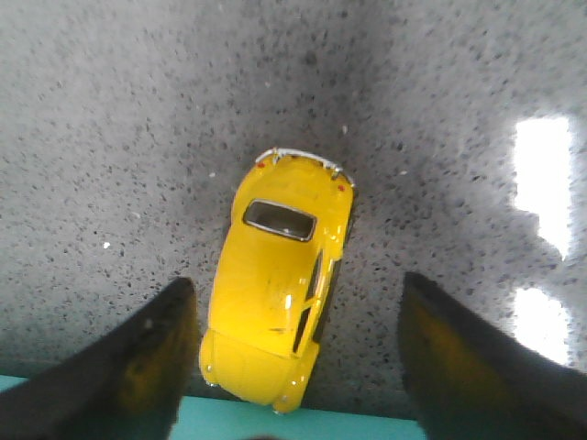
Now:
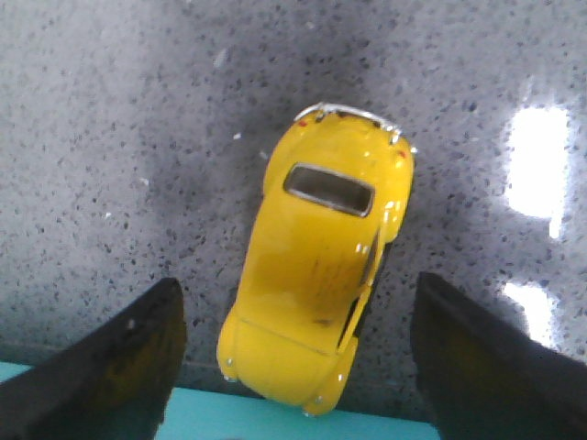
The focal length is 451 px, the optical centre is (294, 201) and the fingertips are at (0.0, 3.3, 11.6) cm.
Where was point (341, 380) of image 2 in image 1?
[303, 381]
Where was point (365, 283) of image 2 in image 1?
[314, 296]
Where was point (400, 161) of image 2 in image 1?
[339, 194]
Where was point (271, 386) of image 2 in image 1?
[243, 388]
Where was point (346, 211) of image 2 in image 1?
[292, 237]
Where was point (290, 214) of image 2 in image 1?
[248, 241]
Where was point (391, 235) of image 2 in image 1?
[334, 255]
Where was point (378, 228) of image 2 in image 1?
[320, 250]
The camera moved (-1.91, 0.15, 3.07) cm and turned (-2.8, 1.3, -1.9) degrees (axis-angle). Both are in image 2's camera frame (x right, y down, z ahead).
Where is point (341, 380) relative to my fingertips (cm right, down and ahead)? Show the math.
In image 1: (303, 381)
Lens distortion: small
Without the rotation = (303, 381) rotated by (2.8, -1.3, 1.9) degrees = (287, 356)
Parallax in x = 287 - 341 = -54 px
Pixels from centre = 287 - 294 = -7 px
Depth = (focal length × move right - pixels from centre × move ahead) / parallax = (451 × (-1.91) - (-7) × 3.07) / (-54) = (-861.41 - (-21.49)) / (-54) = -839.92 / (-54) = 15.6 cm
Right of the camera = (x - centre x) × depth / focal length = (341 - 294) × 15.6 / 451 = 1.6 cm
Down from the camera = (y - centre y) × depth / focal length = (380 - 201) × 15.6 / 451 = 6.2 cm
Offset = (right, down, depth) - fingertips = (1.6, 6.2, 15.6) - (0.0, 3.3, 11.6) = (1.6, 2.9, 4.0) cm
If I closed now, would that point be between the fingertips? no
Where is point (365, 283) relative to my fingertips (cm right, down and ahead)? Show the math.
In image 1: (314, 296)
Lens distortion: small
Without the rotation = (314, 296) rotated by (2.8, -1.3, 1.9) degrees = (301, 274)
Parallax in x = 301 - 365 = -64 px
Pixels from centre = 301 - 294 = 7 px
Depth = (focal length × move right - pixels from centre × move ahead) / parallax = (451 × (-1.91) - 7 × 3.07) / (-64) = (-861.41 - 21.49) / (-64) = -882.9 / (-64) = 13.8 cm
Right of the camera = (x - centre x) × depth / focal length = (365 - 294) × 13.8 / 451 = 2.2 cm
Down from the camera = (y - centre y) × depth / focal length = (283 - 201) × 13.8 / 451 = 2.5 cm
Offset = (right, down, depth) - fingertips = (2.2, 2.5, 13.8) - (0.0, 3.3, 11.6) = (2.2, -0.8, 2.2) cm
If I closed now, would that point be between the fingertips? no
